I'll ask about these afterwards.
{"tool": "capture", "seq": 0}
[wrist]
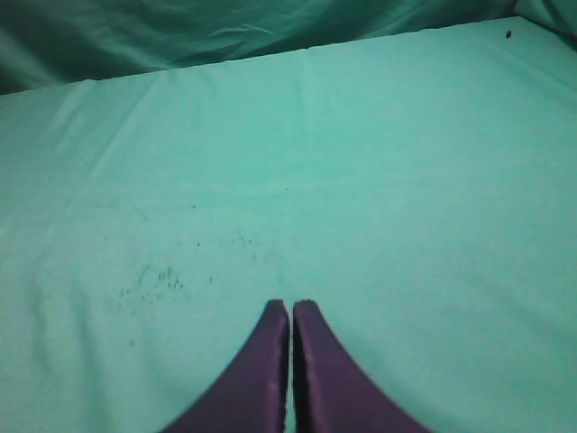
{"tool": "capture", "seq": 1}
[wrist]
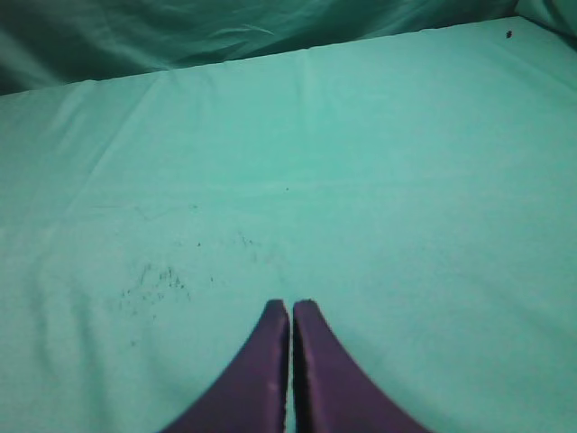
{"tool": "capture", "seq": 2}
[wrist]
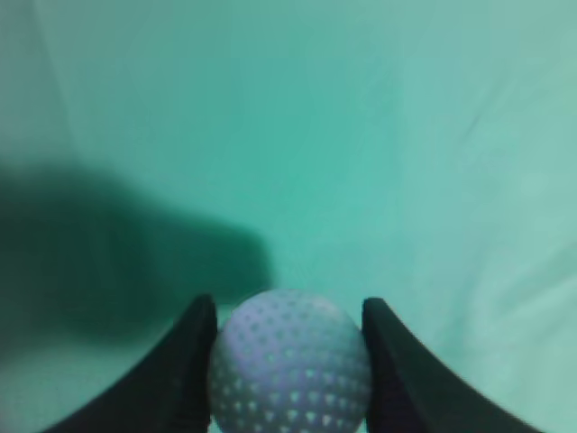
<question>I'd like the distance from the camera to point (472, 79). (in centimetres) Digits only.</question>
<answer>17.3</answer>
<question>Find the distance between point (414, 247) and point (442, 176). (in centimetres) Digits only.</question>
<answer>3.0</answer>
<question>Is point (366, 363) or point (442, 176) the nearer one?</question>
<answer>point (366, 363)</answer>
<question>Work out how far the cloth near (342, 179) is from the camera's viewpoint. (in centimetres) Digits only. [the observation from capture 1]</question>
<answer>39.1</answer>
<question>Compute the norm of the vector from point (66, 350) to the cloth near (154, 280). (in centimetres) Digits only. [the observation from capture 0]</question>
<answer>7.2</answer>
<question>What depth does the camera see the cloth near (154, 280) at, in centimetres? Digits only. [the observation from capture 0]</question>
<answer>33.5</answer>
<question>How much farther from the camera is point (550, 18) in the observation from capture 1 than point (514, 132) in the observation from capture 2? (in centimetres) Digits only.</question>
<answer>39.6</answer>
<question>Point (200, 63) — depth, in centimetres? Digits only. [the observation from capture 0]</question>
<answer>72.4</answer>
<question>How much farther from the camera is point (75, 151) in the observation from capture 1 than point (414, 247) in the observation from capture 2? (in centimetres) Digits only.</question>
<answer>36.5</answer>
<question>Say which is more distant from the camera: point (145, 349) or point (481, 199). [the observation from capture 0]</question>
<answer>point (481, 199)</answer>
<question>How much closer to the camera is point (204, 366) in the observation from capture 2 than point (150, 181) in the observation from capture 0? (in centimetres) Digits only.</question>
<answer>35.3</answer>
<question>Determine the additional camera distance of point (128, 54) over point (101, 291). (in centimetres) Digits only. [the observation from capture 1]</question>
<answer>39.0</answer>
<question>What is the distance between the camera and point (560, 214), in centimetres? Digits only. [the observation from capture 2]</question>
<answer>17.4</answer>
